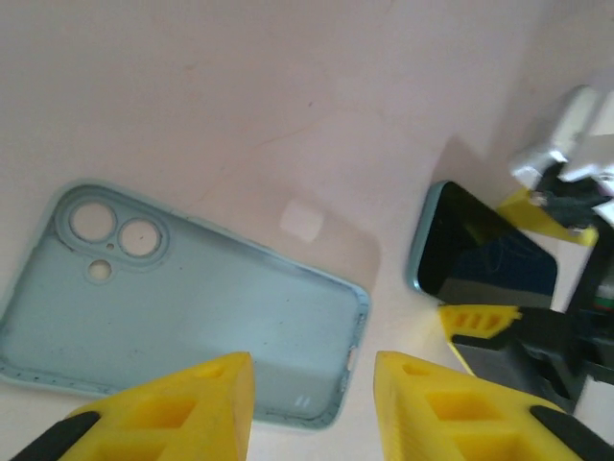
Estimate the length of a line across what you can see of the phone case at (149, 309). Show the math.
True size: about 15.2 cm
Edge pixels: (21, 273), (352, 366)
Size in the image = sqrt((352 - 21)^2 + (366 - 273)^2) = 344 px
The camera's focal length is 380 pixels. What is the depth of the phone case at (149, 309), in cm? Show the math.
Distance from the camera = focal length * true size / size in the image = 380 * 15.2 / 344 = 16.8 cm
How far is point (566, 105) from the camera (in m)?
0.148
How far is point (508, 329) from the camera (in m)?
0.174
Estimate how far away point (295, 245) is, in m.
0.186
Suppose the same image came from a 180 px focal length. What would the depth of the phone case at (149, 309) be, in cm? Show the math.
Distance from the camera = focal length * true size / size in the image = 180 * 15.2 / 344 = 8.0 cm
